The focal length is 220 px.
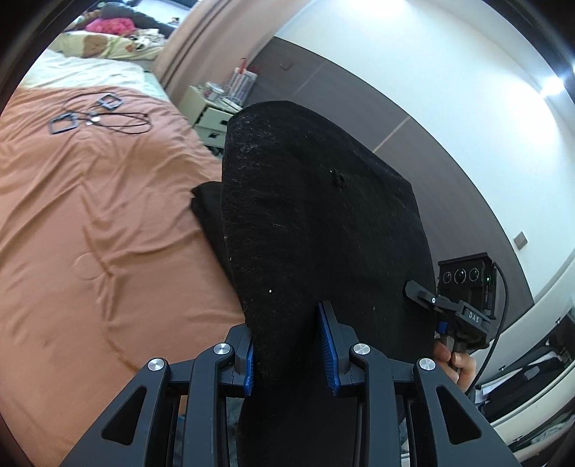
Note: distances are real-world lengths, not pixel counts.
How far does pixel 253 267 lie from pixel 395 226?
15.9 cm

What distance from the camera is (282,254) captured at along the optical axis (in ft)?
0.384

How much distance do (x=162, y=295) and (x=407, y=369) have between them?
0.294 metres

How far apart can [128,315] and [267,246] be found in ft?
0.742

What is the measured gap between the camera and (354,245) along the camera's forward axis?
165 mm

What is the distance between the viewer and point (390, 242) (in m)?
0.192

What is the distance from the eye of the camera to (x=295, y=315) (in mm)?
112

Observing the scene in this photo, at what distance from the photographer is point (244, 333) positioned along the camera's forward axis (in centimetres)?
9.6

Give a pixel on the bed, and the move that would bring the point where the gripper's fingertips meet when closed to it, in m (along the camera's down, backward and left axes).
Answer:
[108,222], offset (-0.077, -0.145, 0.298)

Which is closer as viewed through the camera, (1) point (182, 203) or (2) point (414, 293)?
(2) point (414, 293)

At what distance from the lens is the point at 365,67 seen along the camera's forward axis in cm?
93.4

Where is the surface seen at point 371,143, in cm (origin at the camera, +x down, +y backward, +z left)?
(-56.1, -102.8, -44.7)

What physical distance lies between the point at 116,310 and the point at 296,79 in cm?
151.8

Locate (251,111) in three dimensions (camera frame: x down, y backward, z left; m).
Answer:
(-0.091, -0.126, 0.024)

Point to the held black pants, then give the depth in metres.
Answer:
[316,229], 0.143 metres

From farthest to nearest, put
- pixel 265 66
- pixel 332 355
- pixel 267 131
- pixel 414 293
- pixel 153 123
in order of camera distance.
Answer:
pixel 265 66, pixel 153 123, pixel 414 293, pixel 267 131, pixel 332 355

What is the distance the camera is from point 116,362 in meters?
0.164

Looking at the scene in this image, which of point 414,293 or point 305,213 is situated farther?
point 414,293

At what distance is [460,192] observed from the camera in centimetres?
86.0
